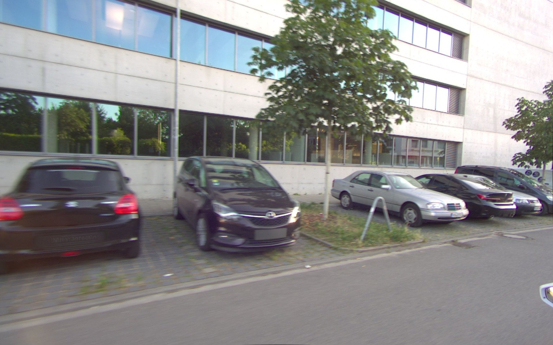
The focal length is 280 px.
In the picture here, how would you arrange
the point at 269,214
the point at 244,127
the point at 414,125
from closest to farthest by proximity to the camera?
1. the point at 269,214
2. the point at 414,125
3. the point at 244,127

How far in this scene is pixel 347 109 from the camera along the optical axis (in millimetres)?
6580

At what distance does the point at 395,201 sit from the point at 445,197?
1.27m

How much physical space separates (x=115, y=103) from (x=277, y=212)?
314 inches

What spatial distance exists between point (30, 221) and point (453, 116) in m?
21.8

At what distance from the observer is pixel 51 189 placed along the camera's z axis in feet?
12.1

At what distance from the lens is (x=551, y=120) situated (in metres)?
12.4

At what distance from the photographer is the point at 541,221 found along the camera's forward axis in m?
9.60

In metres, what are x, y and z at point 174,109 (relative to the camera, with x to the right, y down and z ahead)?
(-3.71, -2.25, 10.15)

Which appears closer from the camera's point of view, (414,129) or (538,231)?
(538,231)

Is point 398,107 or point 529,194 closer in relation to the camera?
point 398,107

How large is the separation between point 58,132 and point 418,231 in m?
23.1

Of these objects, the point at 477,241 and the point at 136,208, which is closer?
the point at 136,208

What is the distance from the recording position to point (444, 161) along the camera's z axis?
19.4 metres

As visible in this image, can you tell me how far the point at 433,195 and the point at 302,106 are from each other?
4.38 metres

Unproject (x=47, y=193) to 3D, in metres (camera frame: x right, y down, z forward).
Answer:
(-2.92, 0.23, 3.58)

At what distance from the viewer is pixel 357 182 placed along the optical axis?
34.2ft

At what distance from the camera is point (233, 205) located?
4481mm

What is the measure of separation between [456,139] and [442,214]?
14749 millimetres

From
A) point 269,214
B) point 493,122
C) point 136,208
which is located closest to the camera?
point 136,208

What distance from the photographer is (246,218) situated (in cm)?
447

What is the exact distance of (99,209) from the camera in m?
3.88

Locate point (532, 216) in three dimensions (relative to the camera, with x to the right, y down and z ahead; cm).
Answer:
(941, 151, 1048)
